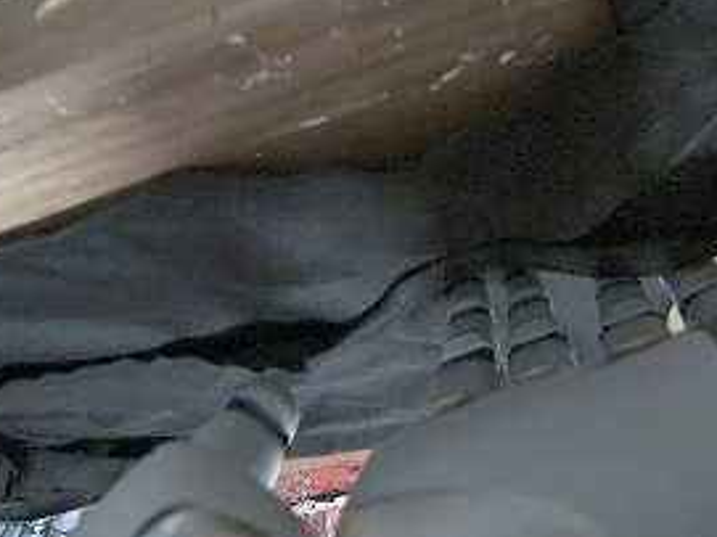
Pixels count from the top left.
1. What distance separates pixel (125, 228) from the camera? Give it in cm. Format: JSON
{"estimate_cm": 13.7}
2. depth of pixel (715, 64)
Give it in cm. Format: JSON
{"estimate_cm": 8.9}
3. Depth estimate for pixel (88, 72), please. Give it in cm. Format: JSON
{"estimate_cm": 10.9}
